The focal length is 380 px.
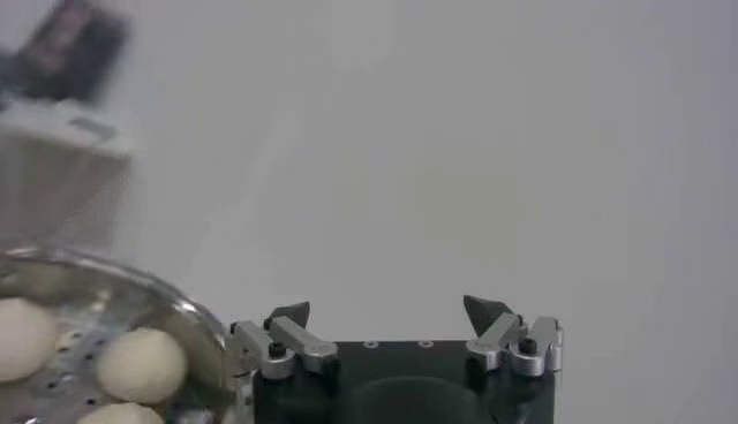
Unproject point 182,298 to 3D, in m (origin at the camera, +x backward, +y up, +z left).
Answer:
(-0.415, -0.088, 0.208)

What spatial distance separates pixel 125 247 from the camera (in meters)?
0.782

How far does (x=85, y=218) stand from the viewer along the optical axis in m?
0.852

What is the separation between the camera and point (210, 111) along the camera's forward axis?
752 mm

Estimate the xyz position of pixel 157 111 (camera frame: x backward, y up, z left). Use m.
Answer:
(-0.821, 0.235, 0.467)

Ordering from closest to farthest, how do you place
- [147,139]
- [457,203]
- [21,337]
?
[21,337] → [457,203] → [147,139]

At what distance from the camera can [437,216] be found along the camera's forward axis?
1.726ft

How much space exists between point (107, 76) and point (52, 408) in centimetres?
88.7

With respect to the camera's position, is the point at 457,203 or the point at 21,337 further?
the point at 457,203

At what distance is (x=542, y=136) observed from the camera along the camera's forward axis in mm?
496

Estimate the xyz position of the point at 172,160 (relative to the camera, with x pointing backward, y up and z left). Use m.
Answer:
(-0.769, 0.119, 0.406)

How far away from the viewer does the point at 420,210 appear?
21.13 inches

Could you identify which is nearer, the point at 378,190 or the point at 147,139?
the point at 378,190

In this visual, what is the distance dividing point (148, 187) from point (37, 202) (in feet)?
1.257

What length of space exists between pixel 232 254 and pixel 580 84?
593 millimetres

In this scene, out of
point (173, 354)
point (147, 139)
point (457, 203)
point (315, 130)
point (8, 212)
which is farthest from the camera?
point (8, 212)

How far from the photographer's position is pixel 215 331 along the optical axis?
15.50 inches

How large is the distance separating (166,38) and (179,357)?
0.777 m

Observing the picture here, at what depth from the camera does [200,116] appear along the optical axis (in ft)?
2.492

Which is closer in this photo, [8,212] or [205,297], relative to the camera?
[205,297]

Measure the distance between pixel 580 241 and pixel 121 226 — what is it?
85.6cm

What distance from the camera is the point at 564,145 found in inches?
19.20

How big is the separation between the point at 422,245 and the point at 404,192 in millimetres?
83
